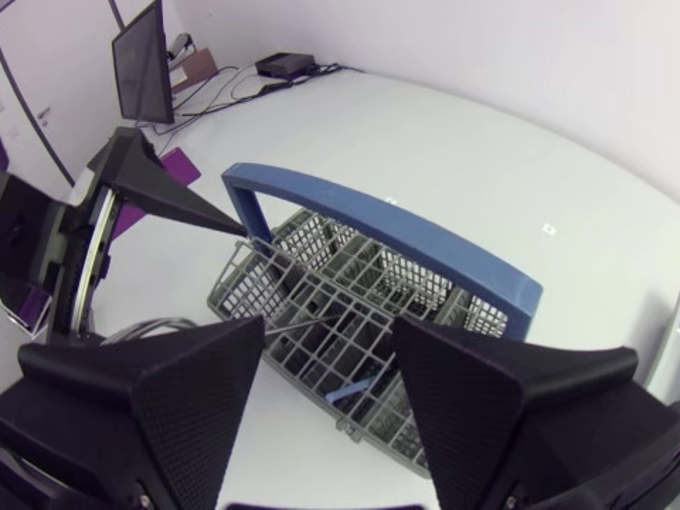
What is the distance between the point at (295, 292) and the point at (485, 170), measured point to point? [centimeters]
38.4 cm
What is the distance between the point at (534, 339) and the point at (259, 136), measured point to point? [centimeters]
67.0 cm
What is the distance between the point at (242, 36) and the point at (163, 149), measured point to point? [centimeters]
90.2 cm
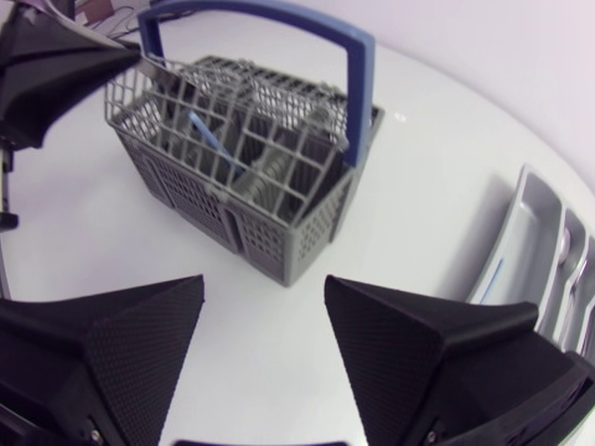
What is the distance between the point at (398, 224) and the point at (196, 290), measured point to point? [centimeters]
25.5 cm
What is the distance between the point at (200, 336) and the point at (362, 193), measured point to point? [centimeters]
23.4 cm
What is the distance between the point at (125, 275) and the point at (440, 30), measured point to point? [centimeters]
72.6 cm
